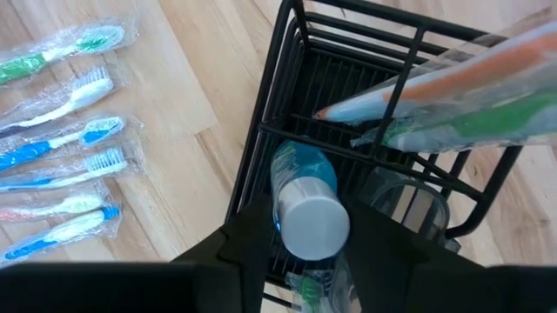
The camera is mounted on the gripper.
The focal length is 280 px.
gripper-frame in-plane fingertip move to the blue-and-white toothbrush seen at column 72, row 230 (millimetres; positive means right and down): [-175, 78]
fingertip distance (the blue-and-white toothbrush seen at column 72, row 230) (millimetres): 213
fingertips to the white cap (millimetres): 23
